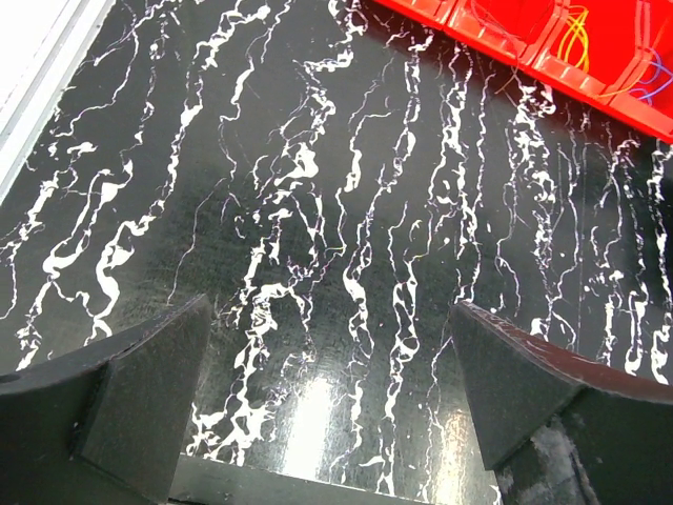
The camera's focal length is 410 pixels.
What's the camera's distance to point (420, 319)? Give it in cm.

~42 cm

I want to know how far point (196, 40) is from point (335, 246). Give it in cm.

~27 cm

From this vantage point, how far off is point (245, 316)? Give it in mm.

~373 mm

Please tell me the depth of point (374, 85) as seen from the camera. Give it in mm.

~481 mm

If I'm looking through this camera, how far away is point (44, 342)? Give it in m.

~0.33 m

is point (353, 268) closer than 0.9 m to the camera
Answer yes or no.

yes

